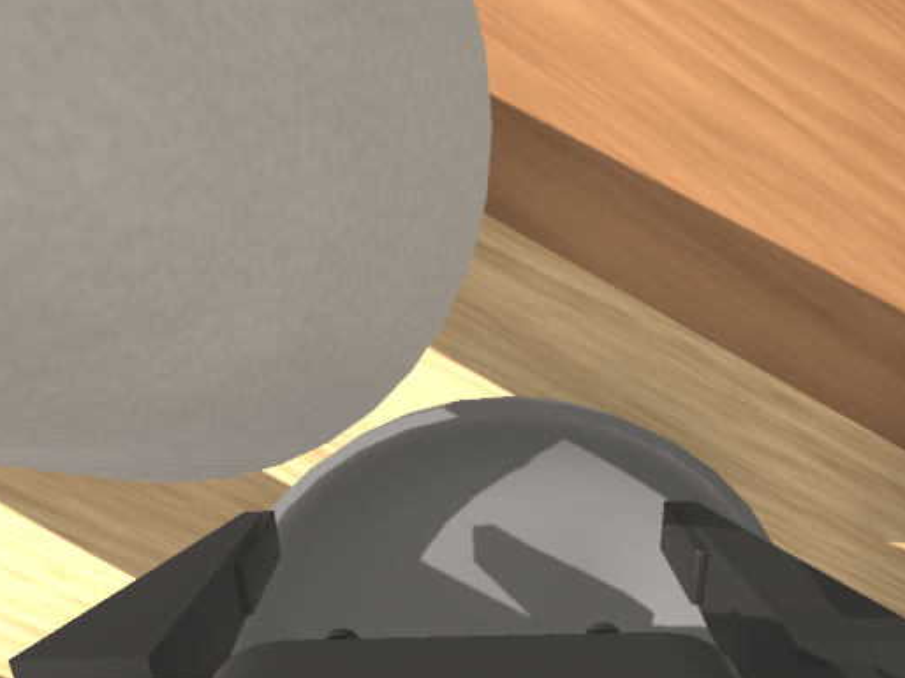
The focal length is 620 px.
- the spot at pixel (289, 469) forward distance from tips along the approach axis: 5.7 cm.
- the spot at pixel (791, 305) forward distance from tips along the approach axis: 5.6 cm.
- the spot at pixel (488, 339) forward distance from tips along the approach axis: 5.6 cm.
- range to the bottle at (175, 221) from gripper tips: 11.9 cm.
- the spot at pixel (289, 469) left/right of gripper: Left.
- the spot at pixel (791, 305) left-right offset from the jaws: 9.4 cm to the right.
